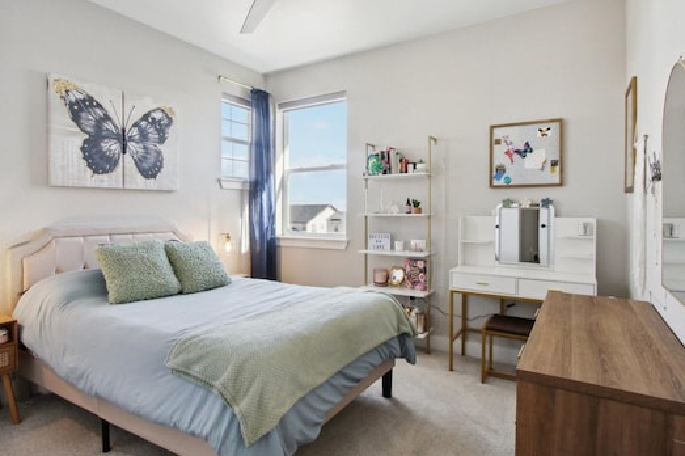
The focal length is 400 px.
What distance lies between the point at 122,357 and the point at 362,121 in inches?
119

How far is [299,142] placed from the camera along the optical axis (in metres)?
4.52

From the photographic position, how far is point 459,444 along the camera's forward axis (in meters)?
2.23

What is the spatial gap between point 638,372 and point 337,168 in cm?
339

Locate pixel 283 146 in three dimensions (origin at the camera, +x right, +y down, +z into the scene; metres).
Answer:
(-0.69, -0.96, 4.59)

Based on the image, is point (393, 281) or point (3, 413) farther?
point (393, 281)

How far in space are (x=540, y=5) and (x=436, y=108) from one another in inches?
41.9

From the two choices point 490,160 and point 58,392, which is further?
point 490,160

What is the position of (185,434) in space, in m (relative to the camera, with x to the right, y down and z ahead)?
(-0.67, 0.87, 1.68)

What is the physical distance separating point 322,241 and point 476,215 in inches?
61.8

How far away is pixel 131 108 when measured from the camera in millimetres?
3147

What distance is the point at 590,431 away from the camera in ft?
3.59

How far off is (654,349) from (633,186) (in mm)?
1555

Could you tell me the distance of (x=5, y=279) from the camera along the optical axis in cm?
247

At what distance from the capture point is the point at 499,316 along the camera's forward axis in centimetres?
324

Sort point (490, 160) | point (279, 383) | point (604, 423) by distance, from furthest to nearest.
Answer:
1. point (490, 160)
2. point (279, 383)
3. point (604, 423)

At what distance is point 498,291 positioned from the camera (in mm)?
3073

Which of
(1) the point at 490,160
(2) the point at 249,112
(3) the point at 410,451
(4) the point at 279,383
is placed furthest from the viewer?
(2) the point at 249,112

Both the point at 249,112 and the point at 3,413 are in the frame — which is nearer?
the point at 3,413

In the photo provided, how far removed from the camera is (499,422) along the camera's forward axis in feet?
8.13

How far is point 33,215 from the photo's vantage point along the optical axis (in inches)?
103

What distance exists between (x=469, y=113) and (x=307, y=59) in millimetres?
1770

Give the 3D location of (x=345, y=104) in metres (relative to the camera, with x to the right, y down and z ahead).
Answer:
(0.02, -1.32, 4.20)
